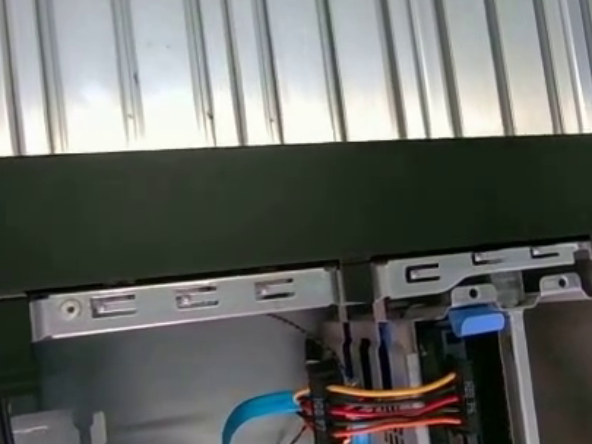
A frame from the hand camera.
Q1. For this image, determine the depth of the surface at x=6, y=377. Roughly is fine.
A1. 6 in

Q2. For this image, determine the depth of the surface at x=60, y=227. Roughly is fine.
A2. 6 in

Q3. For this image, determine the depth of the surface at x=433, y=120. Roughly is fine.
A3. 15 in

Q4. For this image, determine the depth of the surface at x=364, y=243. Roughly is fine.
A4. 7 in

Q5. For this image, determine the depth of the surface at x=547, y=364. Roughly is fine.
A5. 11 in

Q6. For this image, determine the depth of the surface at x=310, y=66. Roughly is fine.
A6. 15 in

